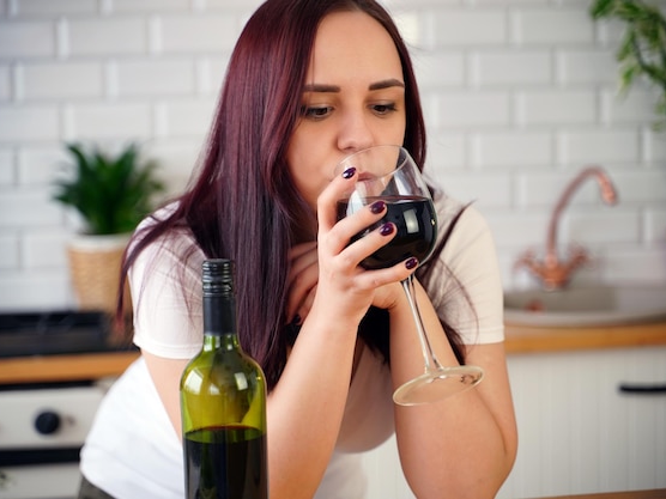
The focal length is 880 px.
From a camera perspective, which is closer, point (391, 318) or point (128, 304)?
point (391, 318)

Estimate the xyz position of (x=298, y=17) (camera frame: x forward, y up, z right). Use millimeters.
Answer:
(1266, 334, -49)

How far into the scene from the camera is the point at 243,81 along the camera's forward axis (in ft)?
4.28

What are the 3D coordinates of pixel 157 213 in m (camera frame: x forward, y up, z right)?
(1.44, 0.06, -0.29)

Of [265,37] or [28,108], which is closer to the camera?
[265,37]

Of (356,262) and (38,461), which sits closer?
(356,262)

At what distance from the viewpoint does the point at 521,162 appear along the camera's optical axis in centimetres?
274

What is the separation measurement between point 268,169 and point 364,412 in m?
0.46

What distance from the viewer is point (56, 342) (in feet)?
7.01

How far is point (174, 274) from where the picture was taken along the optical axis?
131cm

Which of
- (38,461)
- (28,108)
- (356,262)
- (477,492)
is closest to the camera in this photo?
(356,262)

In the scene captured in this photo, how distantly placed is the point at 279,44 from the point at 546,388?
1.24 meters

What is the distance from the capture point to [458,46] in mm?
2682

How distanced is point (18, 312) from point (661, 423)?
181cm

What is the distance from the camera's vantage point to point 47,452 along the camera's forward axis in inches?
81.2

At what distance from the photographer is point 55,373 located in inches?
80.6

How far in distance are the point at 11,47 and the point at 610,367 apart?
1.90 m

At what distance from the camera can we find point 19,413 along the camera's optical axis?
6.70 feet

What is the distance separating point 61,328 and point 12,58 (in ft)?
2.79

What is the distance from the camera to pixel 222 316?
2.55 ft

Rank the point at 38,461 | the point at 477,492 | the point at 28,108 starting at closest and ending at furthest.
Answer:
1. the point at 477,492
2. the point at 38,461
3. the point at 28,108

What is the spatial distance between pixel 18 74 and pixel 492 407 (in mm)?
1875

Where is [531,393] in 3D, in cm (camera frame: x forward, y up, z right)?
(214, -35, 48)
